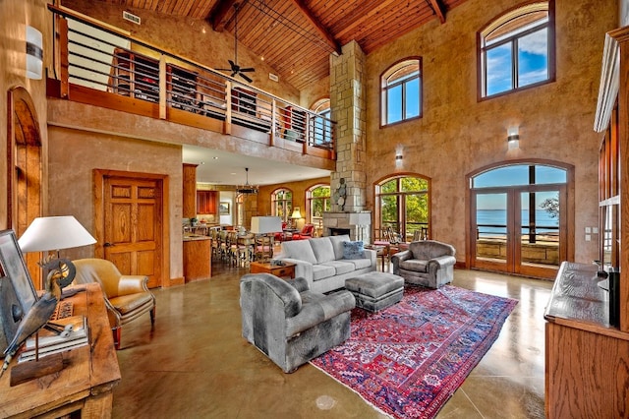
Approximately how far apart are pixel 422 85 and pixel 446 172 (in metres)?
2.33

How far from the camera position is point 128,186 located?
15.3 ft

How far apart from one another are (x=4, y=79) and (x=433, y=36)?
7.71 meters

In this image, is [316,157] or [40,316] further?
[316,157]

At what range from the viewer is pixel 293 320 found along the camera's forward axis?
2.31 m

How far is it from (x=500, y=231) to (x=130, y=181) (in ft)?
23.5

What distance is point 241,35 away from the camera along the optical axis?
29.1 feet

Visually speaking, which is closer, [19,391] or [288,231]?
[19,391]

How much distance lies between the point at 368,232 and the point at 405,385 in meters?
5.83

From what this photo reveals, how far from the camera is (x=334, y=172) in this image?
8.23 metres

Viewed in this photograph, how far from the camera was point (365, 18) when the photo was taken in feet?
23.2

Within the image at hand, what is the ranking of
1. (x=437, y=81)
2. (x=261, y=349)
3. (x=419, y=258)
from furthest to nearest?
(x=437, y=81)
(x=419, y=258)
(x=261, y=349)

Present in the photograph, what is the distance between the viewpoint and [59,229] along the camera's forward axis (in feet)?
6.92

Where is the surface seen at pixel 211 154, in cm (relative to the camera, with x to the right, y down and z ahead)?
(-218, -116, 599)

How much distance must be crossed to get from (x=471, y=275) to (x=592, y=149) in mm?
2961

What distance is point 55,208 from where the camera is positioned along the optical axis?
3.89m

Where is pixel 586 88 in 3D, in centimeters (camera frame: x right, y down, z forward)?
(473, -211, 490)

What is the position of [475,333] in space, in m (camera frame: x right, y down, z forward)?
(1.73, 1.34, 3.03)

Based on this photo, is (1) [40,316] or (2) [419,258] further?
(2) [419,258]

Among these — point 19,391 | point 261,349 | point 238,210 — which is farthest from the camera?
point 238,210

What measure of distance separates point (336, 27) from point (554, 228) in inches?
275

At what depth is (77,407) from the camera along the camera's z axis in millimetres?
1035

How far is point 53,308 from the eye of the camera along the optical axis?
1138 millimetres
